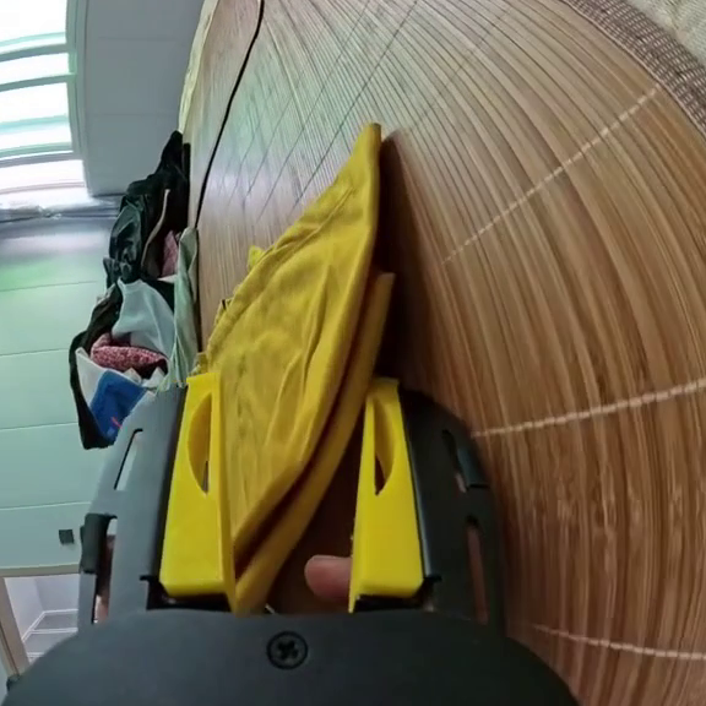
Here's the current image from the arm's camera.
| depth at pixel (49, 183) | 204 cm. |
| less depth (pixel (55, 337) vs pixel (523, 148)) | Pixel (523, 148). |
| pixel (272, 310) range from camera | 32 cm. |
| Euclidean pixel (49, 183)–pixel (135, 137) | 106 cm. |
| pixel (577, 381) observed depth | 10 cm. |
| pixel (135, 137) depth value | 192 cm. |
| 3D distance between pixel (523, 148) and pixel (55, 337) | 315 cm. |
